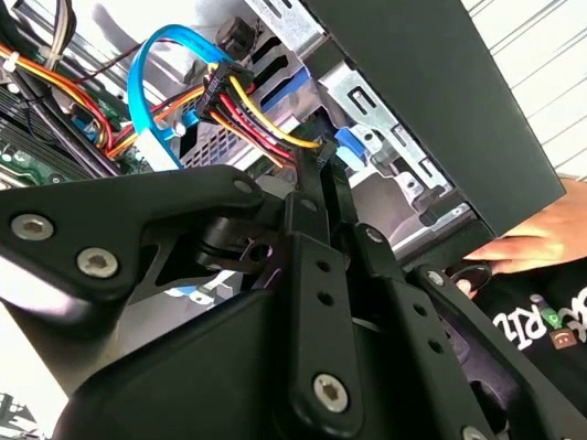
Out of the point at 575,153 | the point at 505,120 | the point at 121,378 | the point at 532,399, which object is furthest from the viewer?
the point at 575,153

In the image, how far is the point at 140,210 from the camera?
0.086m

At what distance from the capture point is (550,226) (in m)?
0.413

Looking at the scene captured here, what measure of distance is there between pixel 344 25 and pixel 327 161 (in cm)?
4.9

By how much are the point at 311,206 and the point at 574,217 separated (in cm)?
39.1

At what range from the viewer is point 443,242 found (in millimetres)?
206

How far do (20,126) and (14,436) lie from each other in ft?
0.866

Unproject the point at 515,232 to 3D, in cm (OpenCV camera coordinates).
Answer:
(21.0, 1.1, 41.6)

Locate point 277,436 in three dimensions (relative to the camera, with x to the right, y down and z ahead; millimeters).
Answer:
(-2, 31, 63)

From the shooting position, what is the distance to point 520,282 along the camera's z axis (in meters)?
0.530

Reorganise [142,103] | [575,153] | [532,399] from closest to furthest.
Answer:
[532,399] → [142,103] → [575,153]

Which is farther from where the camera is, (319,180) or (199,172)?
(319,180)

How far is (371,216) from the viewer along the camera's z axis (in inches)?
10.25

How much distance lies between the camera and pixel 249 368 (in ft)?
0.233

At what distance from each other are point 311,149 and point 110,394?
12.3 cm

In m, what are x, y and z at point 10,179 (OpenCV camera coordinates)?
(-0.215, -0.031, 0.322)

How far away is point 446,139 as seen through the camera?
166 millimetres

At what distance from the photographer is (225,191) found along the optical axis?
0.109 metres

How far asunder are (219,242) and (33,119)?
0.818 ft

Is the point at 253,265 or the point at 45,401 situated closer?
the point at 45,401

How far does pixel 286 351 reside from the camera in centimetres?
7.1

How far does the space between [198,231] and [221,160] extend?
0.107 meters

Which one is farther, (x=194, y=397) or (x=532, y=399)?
(x=532, y=399)
